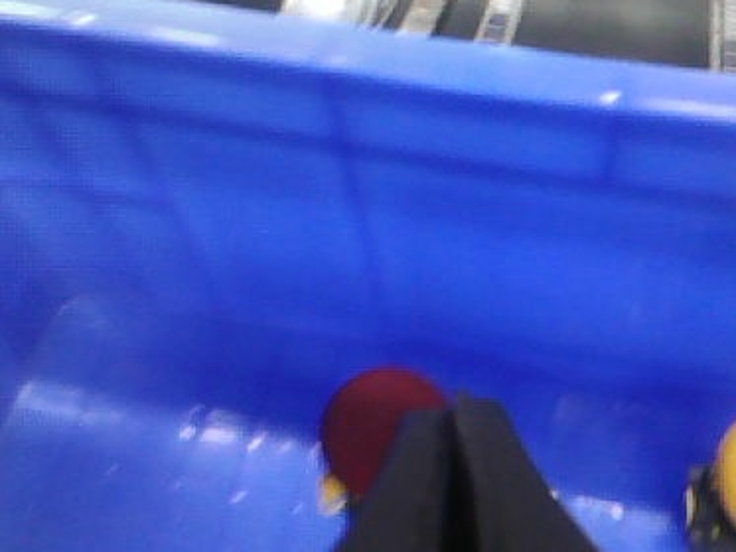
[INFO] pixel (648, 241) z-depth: 0.250 meters.
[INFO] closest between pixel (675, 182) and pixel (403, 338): Pixel (675, 182).
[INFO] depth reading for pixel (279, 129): 0.247 meters.
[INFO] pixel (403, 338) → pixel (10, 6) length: 0.168 meters.
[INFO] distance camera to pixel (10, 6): 0.238 meters.
